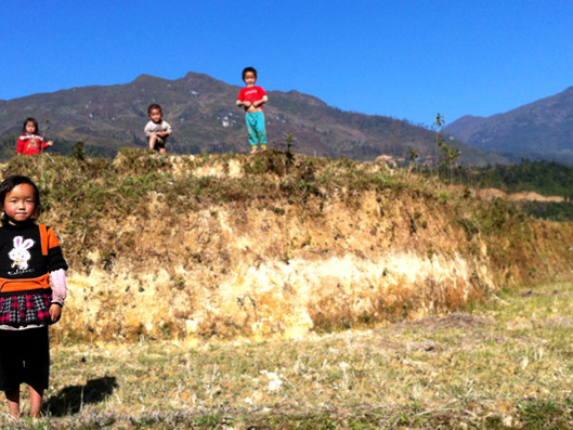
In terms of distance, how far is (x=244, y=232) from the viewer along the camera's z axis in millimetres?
10450

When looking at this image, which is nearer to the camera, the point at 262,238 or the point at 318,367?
the point at 318,367

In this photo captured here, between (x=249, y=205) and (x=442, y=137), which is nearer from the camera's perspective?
(x=249, y=205)

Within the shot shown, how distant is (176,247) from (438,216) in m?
7.73

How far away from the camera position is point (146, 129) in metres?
13.6

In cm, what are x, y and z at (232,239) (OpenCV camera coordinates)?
(-113, 52, 1026)

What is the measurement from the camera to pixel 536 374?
6360 mm

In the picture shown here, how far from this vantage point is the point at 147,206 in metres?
10.2

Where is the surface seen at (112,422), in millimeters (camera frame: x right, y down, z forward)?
(-1356, 1616, 3791)

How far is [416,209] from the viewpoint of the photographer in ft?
43.5

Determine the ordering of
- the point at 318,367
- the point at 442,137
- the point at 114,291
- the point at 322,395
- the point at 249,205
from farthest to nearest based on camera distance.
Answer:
the point at 442,137 → the point at 249,205 → the point at 114,291 → the point at 318,367 → the point at 322,395

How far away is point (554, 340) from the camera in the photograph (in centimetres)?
804

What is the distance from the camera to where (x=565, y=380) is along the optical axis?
19.7 feet

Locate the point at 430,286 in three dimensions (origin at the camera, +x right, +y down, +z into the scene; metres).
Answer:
(3.42, 1.70, 11.87)

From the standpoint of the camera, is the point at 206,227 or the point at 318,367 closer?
the point at 318,367

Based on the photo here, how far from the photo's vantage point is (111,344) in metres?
8.69

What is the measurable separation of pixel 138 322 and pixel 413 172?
33.1ft

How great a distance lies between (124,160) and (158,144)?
189cm

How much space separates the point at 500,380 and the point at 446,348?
171cm

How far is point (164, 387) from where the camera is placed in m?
6.13

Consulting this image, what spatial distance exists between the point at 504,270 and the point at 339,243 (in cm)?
852

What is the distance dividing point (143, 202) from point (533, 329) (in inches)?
312

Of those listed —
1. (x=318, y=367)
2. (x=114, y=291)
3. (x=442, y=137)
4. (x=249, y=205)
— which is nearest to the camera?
(x=318, y=367)
